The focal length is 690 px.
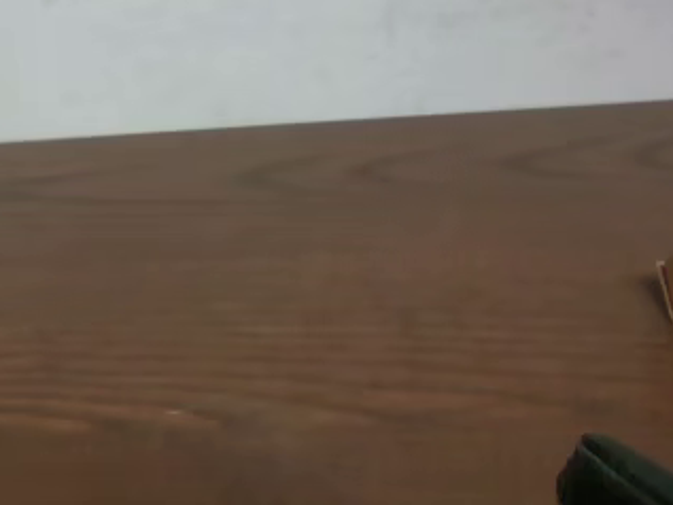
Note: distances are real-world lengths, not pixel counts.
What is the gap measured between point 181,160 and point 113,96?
3.77 inches

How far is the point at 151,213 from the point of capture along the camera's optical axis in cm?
49.4

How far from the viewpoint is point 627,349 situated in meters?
0.37

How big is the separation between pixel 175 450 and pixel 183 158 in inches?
12.33

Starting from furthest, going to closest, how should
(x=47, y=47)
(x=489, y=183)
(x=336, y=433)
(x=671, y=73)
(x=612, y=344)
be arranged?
(x=671, y=73) → (x=47, y=47) → (x=489, y=183) → (x=612, y=344) → (x=336, y=433)

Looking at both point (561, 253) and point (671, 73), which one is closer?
point (561, 253)

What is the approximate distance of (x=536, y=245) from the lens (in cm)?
44.9

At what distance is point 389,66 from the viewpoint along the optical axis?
1.941ft

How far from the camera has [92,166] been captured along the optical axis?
0.56 metres

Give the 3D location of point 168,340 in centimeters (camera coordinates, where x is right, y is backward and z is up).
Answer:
(-9.3, -37.5, -4.9)

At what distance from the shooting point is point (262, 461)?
0.31 metres

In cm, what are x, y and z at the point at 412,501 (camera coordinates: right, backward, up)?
(3.0, -29.1, -10.1)

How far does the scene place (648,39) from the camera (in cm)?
59.5

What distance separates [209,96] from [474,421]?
15.11 inches

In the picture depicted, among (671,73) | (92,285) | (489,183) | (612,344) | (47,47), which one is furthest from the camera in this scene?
(671,73)

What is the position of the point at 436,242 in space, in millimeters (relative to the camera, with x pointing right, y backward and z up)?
(61, -453, 6)

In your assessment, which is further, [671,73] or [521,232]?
[671,73]

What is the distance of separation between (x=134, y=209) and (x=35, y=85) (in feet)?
0.61

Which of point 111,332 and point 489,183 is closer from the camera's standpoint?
point 111,332

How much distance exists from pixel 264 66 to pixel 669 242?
331 millimetres

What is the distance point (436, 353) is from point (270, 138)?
29.3cm

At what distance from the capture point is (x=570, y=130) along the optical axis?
58.4 centimetres

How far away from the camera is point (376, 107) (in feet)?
2.00
